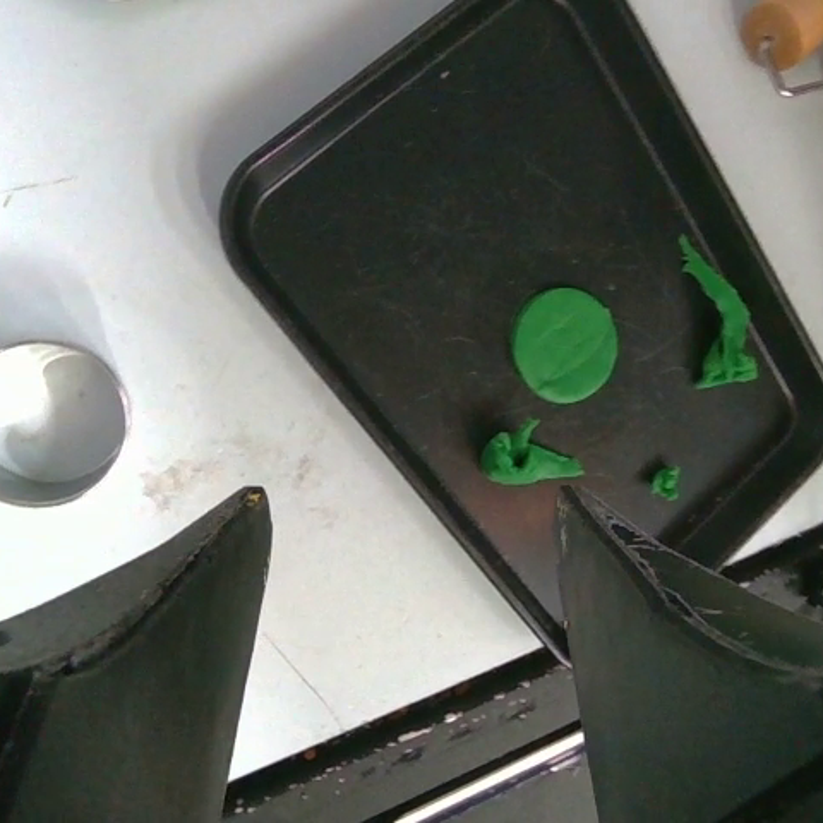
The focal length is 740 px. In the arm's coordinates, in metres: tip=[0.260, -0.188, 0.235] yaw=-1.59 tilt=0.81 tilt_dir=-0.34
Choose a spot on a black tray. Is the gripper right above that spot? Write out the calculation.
Black tray: pixel (494, 175)
Spot straight below the gripper: (269, 392)
Gap right in the picture ≈ 0.119 m
Gap up in the picture ≈ 0.110 m
Picture right, in the arm's axes = (cos(yaw), sin(yaw)) = (cos(-1.59), sin(-1.59)) = (-0.019, -1.000)
Picture up, in the arm's axes = (-sin(yaw), cos(yaw)) = (1.000, -0.019)
Move = gap right · picture right + gap up · picture up = 0.119 · (-0.019, -1.000) + 0.110 · (1.000, -0.019) = (0.108, -0.121) m
Target = tip + move = (0.260, -0.188) + (0.108, -0.121) = (0.368, -0.309) m
Distance to move = √(0.108² + (-0.121)²) = 0.162 m
Lined up (within 0.02 m)? 0.162 ≥ 0.02, so no
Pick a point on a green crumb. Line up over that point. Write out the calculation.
Green crumb: pixel (520, 463)
Spot straight below the gripper: (269, 392)
Gap right in the picture ≈ 0.131 m
Gap up in the picture ≈ -0.041 m
Picture right, in the arm's axes = (cos(yaw), sin(yaw)) = (cos(-1.59), sin(-1.59)) = (-0.019, -1.000)
Picture up, in the arm's axes = (-sin(yaw), cos(yaw)) = (1.000, -0.019)
Move = gap right · picture right + gap up · picture up = 0.131 · (-0.019, -1.000) + (-0.041) · (1.000, -0.019) = (-0.043, -0.130) m
Target = tip + move = (0.260, -0.188) + (-0.043, -0.130) = (0.217, -0.318) m
Distance to move = √((-0.043)² + (-0.130)²) = 0.137 m
Lined up to begin with (within 0.02 m)? 0.137 ≥ 0.02, so no
